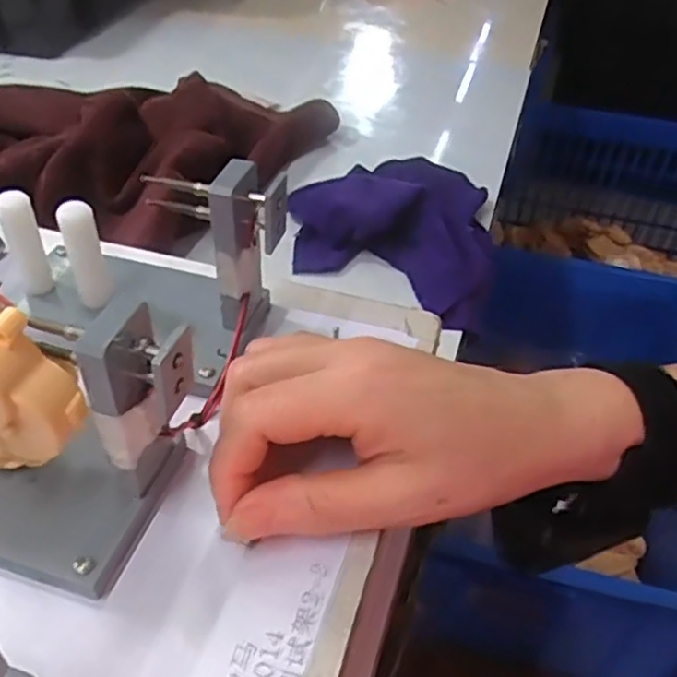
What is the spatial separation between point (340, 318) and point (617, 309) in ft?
2.70

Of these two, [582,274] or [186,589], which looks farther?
[582,274]

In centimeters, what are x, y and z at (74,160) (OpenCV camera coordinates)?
(-19.1, -12.9, 49.5)

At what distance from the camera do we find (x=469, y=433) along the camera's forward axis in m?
0.24

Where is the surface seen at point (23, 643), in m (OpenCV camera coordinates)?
(-0.101, 0.098, 0.217)

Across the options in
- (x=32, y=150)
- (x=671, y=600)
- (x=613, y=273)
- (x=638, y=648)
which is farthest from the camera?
(x=613, y=273)

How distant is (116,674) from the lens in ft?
0.69

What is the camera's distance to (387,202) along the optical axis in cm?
48.9

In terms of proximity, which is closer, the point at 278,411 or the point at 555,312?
the point at 278,411

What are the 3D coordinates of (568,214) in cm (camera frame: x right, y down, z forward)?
(55.1, -29.7, 167.2)

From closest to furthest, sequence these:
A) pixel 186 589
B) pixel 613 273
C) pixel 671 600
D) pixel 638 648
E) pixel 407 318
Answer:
pixel 186 589
pixel 407 318
pixel 671 600
pixel 638 648
pixel 613 273

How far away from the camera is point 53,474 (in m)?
0.25

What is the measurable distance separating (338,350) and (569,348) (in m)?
0.91

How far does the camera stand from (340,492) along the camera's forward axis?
0.24 m

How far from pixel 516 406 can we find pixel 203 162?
0.34 metres

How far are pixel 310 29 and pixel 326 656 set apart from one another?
996 mm

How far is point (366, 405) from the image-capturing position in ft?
0.77

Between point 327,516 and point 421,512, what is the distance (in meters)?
0.03

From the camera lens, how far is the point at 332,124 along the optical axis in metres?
0.64

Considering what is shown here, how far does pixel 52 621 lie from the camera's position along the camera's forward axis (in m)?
0.22

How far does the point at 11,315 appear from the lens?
0.21m

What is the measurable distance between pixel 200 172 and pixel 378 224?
134mm
